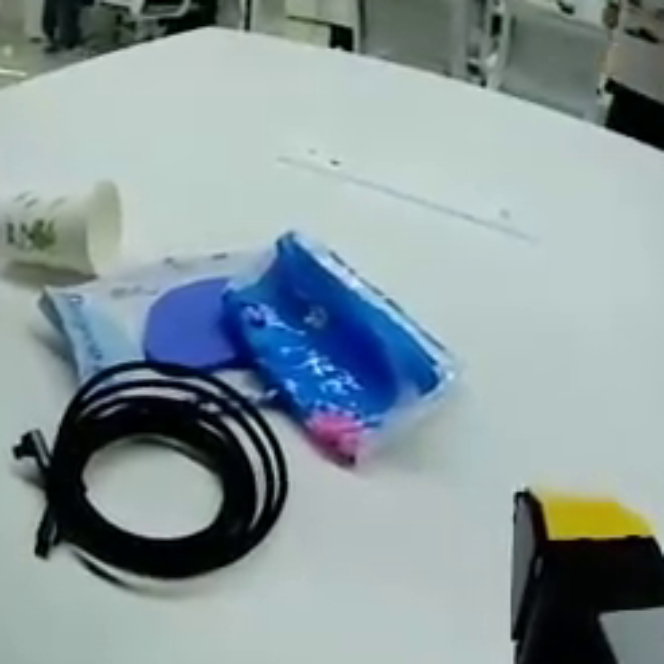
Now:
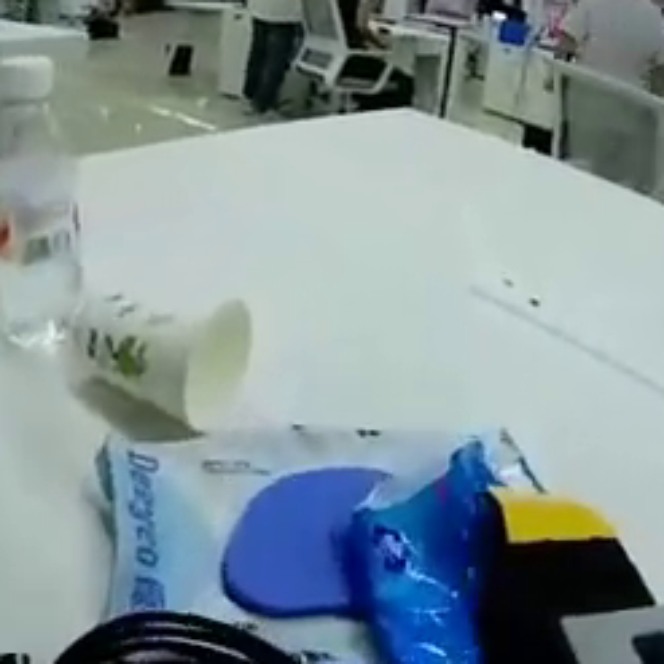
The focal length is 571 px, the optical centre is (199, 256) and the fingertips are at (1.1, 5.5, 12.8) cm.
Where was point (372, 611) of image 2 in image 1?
[252, 357]
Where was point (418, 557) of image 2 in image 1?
[272, 314]
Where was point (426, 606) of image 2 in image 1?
[287, 344]
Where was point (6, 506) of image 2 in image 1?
out of view
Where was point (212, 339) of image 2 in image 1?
[98, 208]
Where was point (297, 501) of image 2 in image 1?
[181, 302]
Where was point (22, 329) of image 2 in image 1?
out of view
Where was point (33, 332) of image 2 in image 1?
out of view
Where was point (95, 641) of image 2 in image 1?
[85, 399]
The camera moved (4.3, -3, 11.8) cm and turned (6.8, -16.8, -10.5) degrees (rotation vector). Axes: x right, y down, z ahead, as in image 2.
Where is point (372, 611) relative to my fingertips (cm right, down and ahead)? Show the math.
Match in image 1: (252, 357)
Lens distortion: too large to triangulate
Depth by eye ≈ 18.6 cm
Right of the camera ≈ 6.8 cm
Down from the camera ≈ 14.0 cm
Offset = (right, down, depth) - fingertips = (6.8, 14.0, 18.6) - (1.1, 5.5, 12.8) = (5.7, 8.5, 5.8) cm
Would the fingertips close on that exact spot? no
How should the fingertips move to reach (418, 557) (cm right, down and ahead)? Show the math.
Match in image 1: (272, 314)
Lens distortion: too large to triangulate
Depth by eye ≈ 19.5 cm
Right of the camera ≈ 8.9 cm
Down from the camera ≈ 12.2 cm
Offset = (right, down, depth) - fingertips = (8.9, 12.2, 19.5) - (1.1, 5.5, 12.8) = (7.8, 6.7, 6.7) cm
Would the fingertips close on that exact spot? no
